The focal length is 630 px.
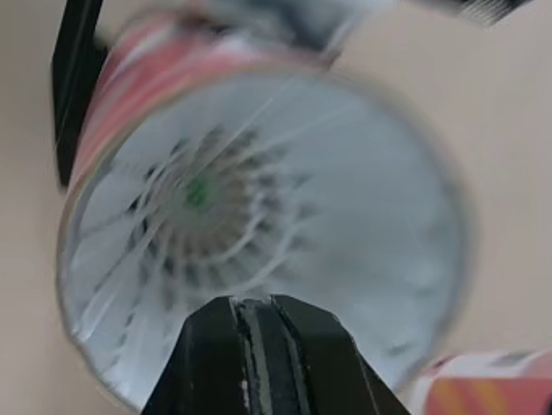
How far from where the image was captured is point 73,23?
200mm

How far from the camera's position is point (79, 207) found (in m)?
0.10

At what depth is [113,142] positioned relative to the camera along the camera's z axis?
10.3 centimetres

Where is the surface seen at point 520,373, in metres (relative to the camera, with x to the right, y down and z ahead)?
(0.096, 0.066, 0.257)

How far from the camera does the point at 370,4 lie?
139 millimetres

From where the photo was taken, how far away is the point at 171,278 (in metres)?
0.14

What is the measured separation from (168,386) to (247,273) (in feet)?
0.24

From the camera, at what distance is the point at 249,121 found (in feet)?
0.39

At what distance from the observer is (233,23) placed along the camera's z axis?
147 mm

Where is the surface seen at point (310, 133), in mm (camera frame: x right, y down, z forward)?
(6, -14, 120)

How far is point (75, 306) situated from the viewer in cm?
10.8

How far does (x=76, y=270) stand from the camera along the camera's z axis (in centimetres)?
10.7

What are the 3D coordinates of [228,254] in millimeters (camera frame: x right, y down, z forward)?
(-11, 11, 142)

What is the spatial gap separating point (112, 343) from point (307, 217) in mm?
49
